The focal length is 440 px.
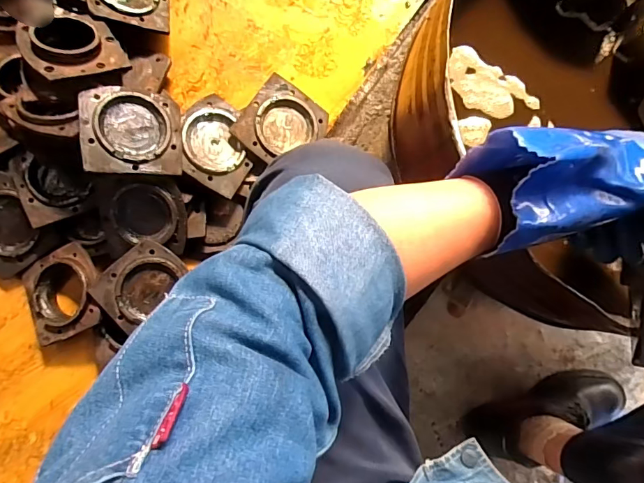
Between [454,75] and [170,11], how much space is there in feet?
2.209

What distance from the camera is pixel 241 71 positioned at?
0.905 meters

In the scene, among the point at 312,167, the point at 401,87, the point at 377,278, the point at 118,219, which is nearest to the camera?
the point at 377,278

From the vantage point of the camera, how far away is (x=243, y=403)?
165 millimetres

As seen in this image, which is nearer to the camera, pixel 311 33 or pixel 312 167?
pixel 312 167

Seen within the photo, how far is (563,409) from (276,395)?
2.414 feet

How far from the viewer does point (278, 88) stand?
2.830ft

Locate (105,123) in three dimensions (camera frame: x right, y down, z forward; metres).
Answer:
(-0.386, -0.209, 0.753)

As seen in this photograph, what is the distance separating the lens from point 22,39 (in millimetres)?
756

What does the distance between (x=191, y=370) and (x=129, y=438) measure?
39 millimetres

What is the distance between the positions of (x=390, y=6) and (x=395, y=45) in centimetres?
9.0

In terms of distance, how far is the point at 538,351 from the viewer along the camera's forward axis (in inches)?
32.98

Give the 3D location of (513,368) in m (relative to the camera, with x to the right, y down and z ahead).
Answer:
(0.357, 0.236, 0.837)

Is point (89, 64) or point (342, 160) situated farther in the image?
point (89, 64)

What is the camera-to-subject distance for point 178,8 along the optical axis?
3.024ft

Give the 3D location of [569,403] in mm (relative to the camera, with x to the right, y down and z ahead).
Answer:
(415, 273, 759)

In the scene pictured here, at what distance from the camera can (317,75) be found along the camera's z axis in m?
0.902

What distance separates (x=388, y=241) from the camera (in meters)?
0.267

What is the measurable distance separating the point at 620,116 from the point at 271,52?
0.636 m

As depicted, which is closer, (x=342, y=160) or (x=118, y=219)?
(x=342, y=160)

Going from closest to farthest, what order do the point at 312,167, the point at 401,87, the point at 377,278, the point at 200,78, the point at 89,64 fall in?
1. the point at 377,278
2. the point at 312,167
3. the point at 401,87
4. the point at 89,64
5. the point at 200,78

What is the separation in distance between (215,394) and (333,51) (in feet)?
2.873

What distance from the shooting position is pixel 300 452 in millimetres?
179
